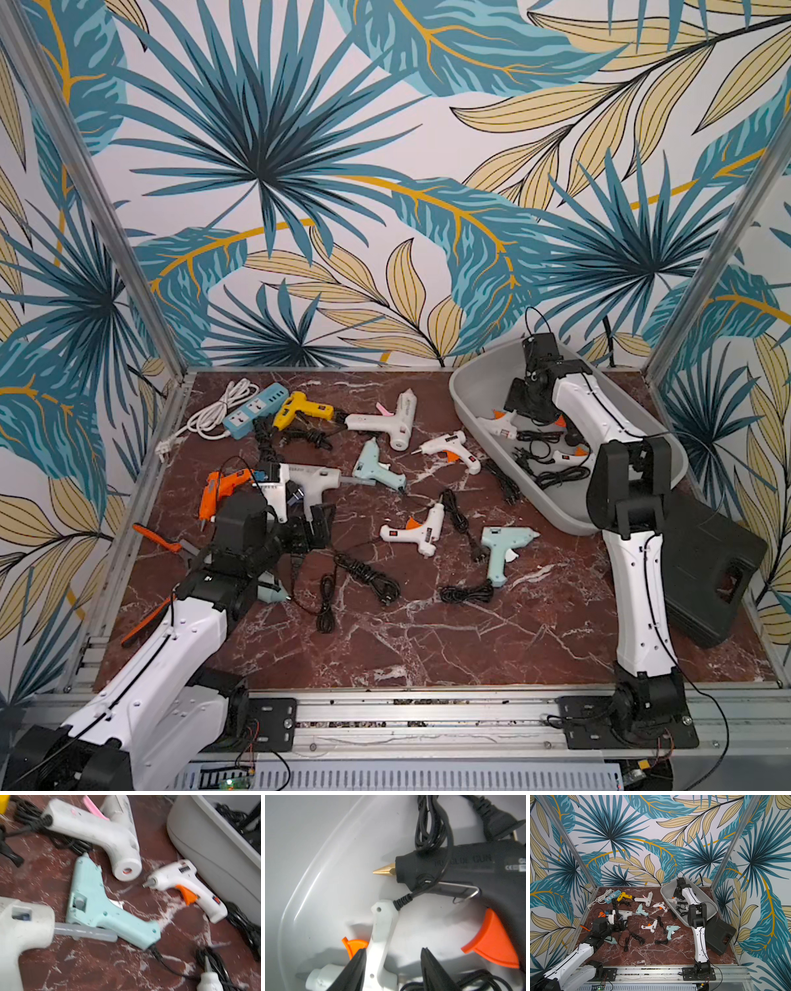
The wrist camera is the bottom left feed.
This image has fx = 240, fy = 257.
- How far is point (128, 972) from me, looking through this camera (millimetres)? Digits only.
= 276
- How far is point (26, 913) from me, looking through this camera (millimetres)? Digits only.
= 207
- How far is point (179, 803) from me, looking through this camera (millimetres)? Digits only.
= 454
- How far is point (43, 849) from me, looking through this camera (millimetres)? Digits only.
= 311
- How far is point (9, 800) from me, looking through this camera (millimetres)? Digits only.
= 319
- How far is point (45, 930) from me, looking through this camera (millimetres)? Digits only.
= 207
